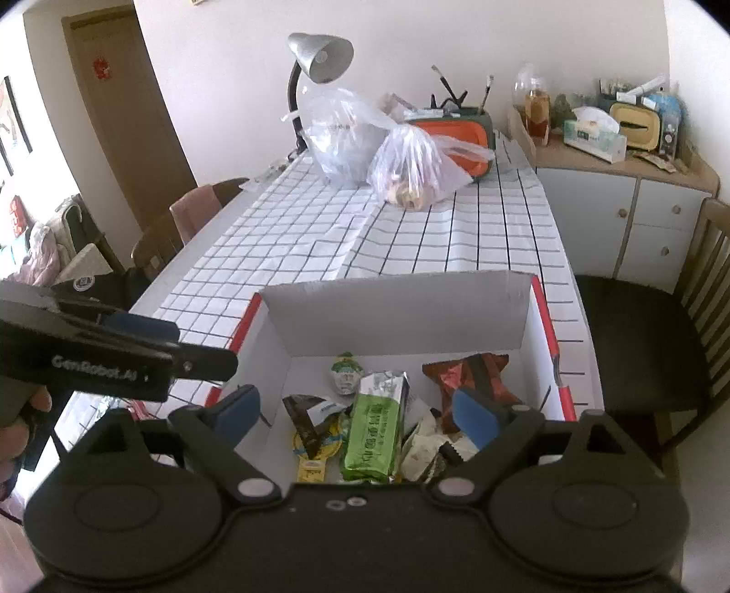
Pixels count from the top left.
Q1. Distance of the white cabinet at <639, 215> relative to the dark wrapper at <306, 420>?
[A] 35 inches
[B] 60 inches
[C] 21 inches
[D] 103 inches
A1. A

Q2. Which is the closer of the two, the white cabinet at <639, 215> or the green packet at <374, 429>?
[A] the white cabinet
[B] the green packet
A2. B

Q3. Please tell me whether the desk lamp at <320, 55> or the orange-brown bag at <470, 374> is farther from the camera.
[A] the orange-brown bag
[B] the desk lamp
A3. B

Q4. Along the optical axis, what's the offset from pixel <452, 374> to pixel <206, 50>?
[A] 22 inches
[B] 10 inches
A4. A

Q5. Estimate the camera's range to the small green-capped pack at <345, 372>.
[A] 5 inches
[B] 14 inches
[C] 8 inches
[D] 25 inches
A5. B

